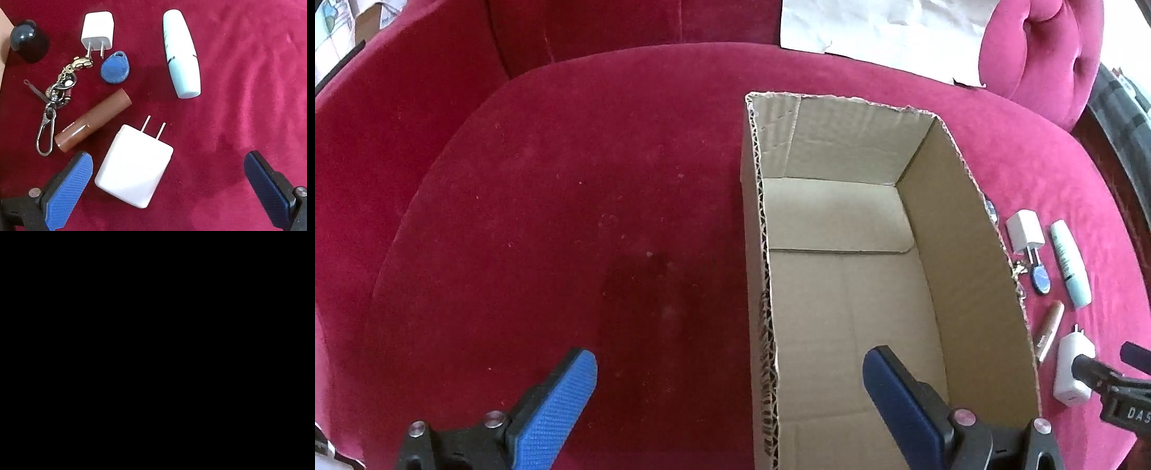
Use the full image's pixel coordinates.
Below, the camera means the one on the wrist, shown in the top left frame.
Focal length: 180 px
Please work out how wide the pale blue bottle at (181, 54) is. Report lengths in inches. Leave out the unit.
1.0

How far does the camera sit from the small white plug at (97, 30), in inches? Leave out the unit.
5.9

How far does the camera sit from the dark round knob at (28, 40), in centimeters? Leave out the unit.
13.3

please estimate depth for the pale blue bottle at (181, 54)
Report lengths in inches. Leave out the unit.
5.9

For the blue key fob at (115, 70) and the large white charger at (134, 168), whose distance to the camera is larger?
blue key fob

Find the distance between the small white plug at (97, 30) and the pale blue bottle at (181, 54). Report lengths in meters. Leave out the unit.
0.079

